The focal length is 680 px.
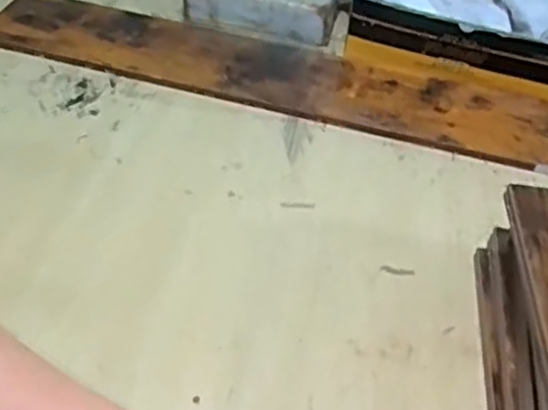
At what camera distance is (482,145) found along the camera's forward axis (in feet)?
2.65

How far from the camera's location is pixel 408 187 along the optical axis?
75.4 cm

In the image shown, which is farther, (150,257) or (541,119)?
(541,119)

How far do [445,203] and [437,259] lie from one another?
8.1 cm

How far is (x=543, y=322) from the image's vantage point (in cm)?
47.8

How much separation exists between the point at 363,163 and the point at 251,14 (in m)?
0.28

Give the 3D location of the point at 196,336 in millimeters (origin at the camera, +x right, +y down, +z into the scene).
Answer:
(-68, 115, 600)

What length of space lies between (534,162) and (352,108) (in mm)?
225

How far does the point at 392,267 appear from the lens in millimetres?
673

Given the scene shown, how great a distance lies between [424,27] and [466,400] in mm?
486

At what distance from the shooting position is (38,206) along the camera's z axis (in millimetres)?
694

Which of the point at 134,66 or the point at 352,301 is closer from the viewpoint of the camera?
the point at 352,301

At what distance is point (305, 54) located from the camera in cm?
90.8

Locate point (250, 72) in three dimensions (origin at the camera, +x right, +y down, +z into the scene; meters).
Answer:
(-0.031, -0.172, 0.875)

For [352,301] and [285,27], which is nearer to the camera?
[352,301]

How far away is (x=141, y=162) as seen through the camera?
2.474 ft

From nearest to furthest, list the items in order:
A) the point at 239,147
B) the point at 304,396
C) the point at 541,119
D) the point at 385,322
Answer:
the point at 304,396 < the point at 385,322 < the point at 239,147 < the point at 541,119

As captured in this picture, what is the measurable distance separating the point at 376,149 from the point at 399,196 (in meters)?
0.08

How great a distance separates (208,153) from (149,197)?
9.1 centimetres

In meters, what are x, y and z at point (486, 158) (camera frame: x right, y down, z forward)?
(0.249, -0.054, 0.796)

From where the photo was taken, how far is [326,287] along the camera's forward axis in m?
0.65

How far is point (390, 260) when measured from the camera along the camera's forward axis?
67.7cm

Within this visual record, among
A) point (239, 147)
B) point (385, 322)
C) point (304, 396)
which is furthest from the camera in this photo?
point (239, 147)
